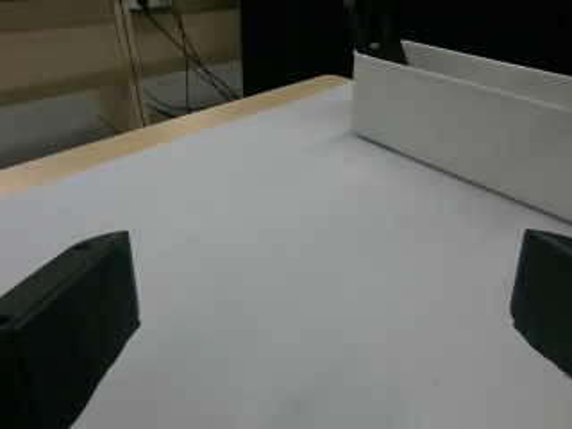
nearer item, the point at <385, 269> vs the point at <235, 24> ... point at <385, 269>
long white plastic bin pixel ... <504, 142>
